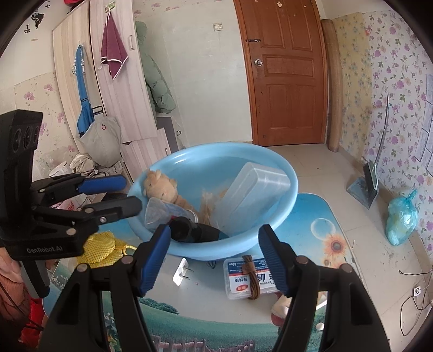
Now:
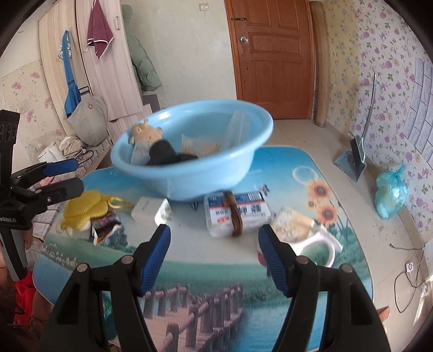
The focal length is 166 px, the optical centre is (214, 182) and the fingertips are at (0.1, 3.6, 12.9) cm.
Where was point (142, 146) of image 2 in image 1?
[156, 201]
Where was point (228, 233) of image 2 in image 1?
[245, 297]
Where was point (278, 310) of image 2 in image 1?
out of view
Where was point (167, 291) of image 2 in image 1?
[185, 344]
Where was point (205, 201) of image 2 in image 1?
[224, 266]
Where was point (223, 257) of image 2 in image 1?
[239, 318]
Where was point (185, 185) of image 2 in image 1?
[204, 247]
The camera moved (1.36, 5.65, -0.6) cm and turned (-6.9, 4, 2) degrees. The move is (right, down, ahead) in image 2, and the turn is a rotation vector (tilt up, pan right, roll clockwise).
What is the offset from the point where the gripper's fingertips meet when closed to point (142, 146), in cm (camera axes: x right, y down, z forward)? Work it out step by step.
In image 1: (156, 201)
Lens distortion: too large to triangulate
Depth by eye ≈ 21.3 cm
Right of the camera ≈ -10.1 cm
Down from the camera ≈ -5.1 cm
From the fingertips = (right, down, depth) − fingertips = (-10.1, -5.1, 21.3) − (0.1, 3.6, 12.9) = (-10.2, -8.7, 8.4) cm
Is that point where the fingertips would close? no
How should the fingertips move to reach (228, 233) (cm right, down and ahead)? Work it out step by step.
In image 1: (245, 297)
Lens distortion: too large to triangulate
Depth by eye ≈ 18.2 cm
Right of the camera = (x − centre x) × depth ÷ focal length = (228 − 214) × 18.2 ÷ 166 = 1.5 cm
Down from the camera = (y − centre y) × depth ÷ focal length = (233 − 182) × 18.2 ÷ 166 = 5.6 cm
From the fingertips = (right, down, depth) − fingertips = (1.5, 5.6, 18.2) − (0.1, 3.6, 12.9) = (1.4, 2.0, 5.3) cm
Is that point where the fingertips would close? no
